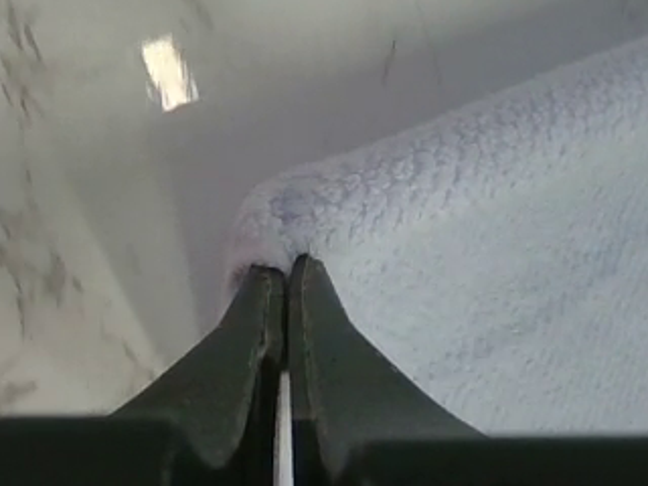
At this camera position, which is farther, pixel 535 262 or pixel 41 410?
pixel 535 262

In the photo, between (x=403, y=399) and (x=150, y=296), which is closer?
(x=403, y=399)

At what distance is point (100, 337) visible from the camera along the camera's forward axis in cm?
18.8

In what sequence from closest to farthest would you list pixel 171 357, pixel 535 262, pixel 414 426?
pixel 414 426
pixel 171 357
pixel 535 262

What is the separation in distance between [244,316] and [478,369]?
14.5 cm

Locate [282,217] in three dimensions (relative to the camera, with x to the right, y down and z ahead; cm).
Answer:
(-0.8, -0.5, 15.4)

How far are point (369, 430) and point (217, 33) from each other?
0.126m

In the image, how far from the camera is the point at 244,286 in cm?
12.9

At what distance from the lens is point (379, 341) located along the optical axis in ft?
0.731

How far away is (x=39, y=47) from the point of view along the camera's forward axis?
0.163 metres

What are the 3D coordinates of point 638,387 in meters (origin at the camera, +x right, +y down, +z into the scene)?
(0.108, 0.050, 0.282)

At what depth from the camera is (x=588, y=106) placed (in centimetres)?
21.2

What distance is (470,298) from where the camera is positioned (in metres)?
0.232

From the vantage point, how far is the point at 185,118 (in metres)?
0.182

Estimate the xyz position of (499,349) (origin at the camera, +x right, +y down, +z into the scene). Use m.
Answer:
(0.053, 0.032, 0.245)

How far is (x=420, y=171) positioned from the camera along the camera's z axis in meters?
0.189

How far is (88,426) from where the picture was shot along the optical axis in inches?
1.39

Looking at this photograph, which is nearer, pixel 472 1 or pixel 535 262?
pixel 472 1

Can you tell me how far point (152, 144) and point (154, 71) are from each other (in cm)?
1.7

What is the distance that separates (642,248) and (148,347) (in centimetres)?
15.9

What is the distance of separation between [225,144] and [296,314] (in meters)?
0.084

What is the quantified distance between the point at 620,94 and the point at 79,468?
0.208 meters

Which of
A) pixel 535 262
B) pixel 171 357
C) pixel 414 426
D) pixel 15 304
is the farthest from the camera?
pixel 535 262
